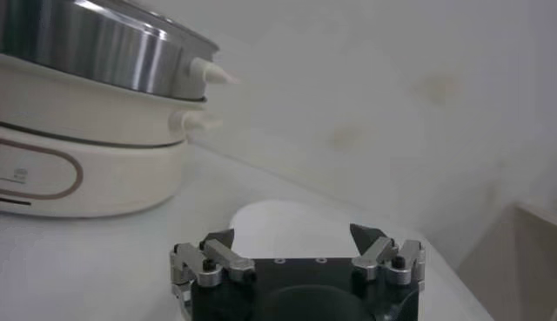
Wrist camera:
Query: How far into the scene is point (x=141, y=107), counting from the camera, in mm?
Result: 290mm
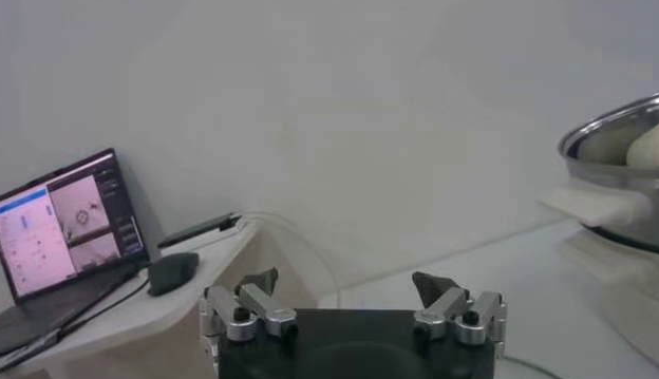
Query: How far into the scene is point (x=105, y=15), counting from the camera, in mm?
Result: 705mm
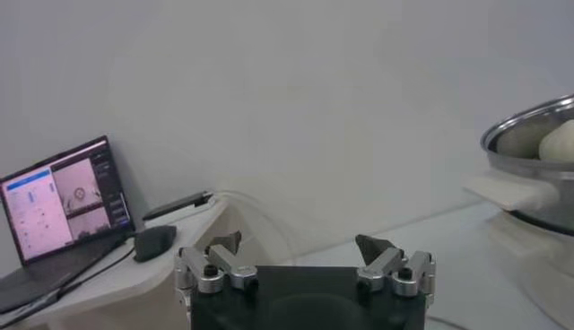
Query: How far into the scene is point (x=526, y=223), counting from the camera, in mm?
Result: 317mm
